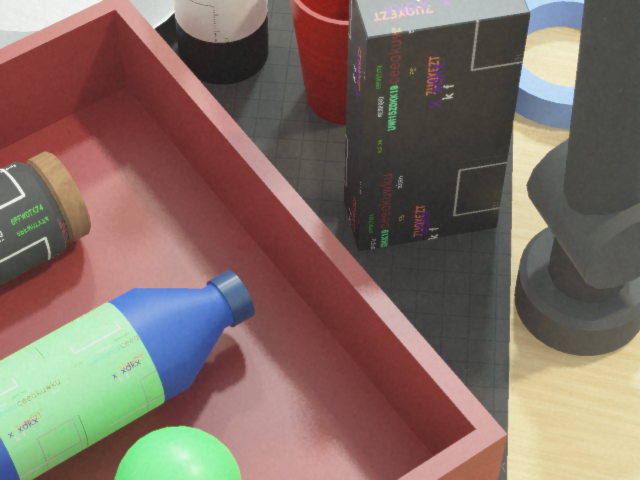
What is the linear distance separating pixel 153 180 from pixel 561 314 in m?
0.270

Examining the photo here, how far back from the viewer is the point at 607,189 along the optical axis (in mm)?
811

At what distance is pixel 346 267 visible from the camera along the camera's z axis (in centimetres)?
86.2

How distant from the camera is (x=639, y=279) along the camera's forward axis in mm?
908

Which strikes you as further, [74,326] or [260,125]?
[260,125]

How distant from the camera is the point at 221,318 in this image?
882 mm

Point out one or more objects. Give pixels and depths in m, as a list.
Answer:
- box (429, 115): 0.869 m
- bottle (109, 369): 0.838 m

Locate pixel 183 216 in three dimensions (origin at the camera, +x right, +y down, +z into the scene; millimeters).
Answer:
(-84, -14, 971)

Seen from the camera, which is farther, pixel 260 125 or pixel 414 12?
pixel 260 125

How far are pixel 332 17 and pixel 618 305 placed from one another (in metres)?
0.268

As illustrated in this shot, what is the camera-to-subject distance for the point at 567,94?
100.3 cm

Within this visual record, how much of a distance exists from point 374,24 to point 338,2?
198 millimetres

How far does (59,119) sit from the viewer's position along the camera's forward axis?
1015 millimetres

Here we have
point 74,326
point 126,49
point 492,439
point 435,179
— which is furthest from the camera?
point 126,49

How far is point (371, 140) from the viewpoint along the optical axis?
0.876m

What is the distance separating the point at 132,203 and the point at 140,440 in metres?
0.202

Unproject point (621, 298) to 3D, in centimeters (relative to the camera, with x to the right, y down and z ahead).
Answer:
(17.1, 3.3, 90.0)

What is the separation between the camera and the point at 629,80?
0.740 meters
